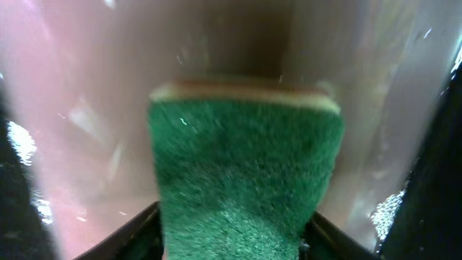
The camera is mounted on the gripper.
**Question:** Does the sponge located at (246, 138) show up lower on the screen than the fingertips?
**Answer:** no

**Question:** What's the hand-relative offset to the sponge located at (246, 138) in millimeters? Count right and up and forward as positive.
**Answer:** +5, +41, -12

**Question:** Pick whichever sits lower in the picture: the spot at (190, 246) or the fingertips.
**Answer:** the spot at (190, 246)

